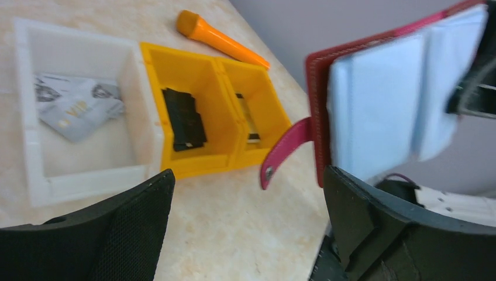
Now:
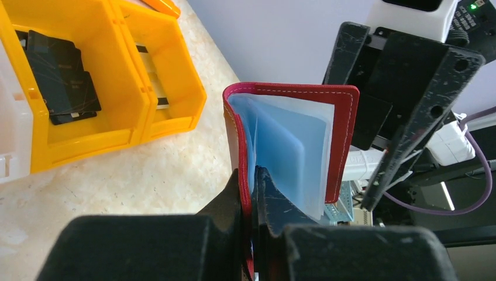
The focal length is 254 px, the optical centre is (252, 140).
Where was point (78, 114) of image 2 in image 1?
[191, 144]
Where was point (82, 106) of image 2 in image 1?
[193, 139]
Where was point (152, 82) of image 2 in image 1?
[247, 121]
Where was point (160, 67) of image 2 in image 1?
[253, 108]
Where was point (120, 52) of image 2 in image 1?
[222, 94]
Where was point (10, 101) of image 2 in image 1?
[152, 127]
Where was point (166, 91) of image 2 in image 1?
[257, 128]
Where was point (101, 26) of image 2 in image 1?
[209, 78]
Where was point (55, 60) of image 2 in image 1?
[179, 106]
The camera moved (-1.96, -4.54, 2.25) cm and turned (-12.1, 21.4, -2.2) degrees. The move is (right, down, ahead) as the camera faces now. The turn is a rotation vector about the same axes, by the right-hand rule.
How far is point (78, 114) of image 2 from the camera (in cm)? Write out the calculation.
In image 1: (191, 144)
Lens distortion: small
Corrected for the turn = (191, 144) rotated by (12.1, -21.4, 2.2) degrees = (72, 80)
Shift in y = 80 - 114 = -34 px
Pixels from centre = 80 - 140 = -60 px
Depth = (focal length * move down - pixels from centre * move ahead) / shift = (254 * (-4.54) - (-60) * 2.25) / (-34) = (-1153.16 - (-135)) / (-34) = -1018.16 / (-34) = 29.9 cm
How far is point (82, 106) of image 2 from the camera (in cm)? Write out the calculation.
In image 1: (193, 139)
Lens distortion: small
Corrected for the turn = (193, 139) rotated by (12.1, -21.4, 2.2) degrees = (75, 74)
Shift in y = 74 - 106 = -32 px
Pixels from centre = 74 - 140 = -66 px
Depth = (focal length * move down - pixels from centre * move ahead) / shift = (254 * (-4.54) - (-66) * 2.25) / (-32) = (-1153.16 - (-148.5)) / (-32) = -1004.66 / (-32) = 31.4 cm
